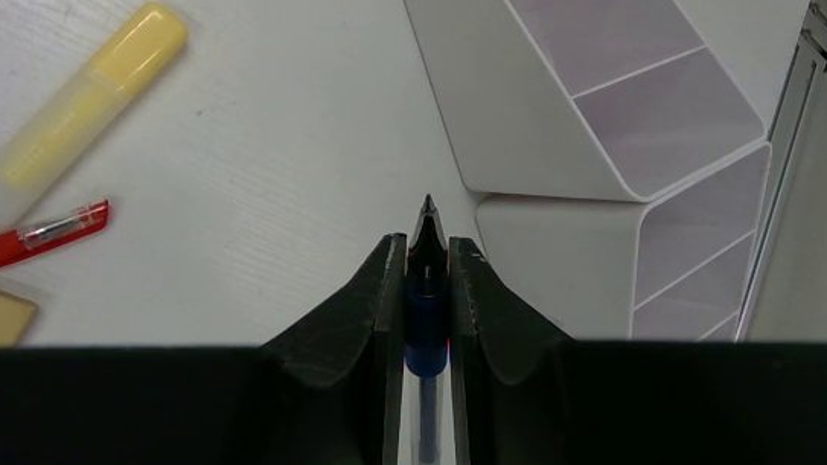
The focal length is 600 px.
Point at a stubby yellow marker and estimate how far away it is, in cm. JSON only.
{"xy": [26, 166], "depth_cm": 24.6}
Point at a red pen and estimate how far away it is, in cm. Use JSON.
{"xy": [15, 244], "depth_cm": 24.8}
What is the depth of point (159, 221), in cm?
28.0
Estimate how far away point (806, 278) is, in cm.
52.1
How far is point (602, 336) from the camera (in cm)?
28.6
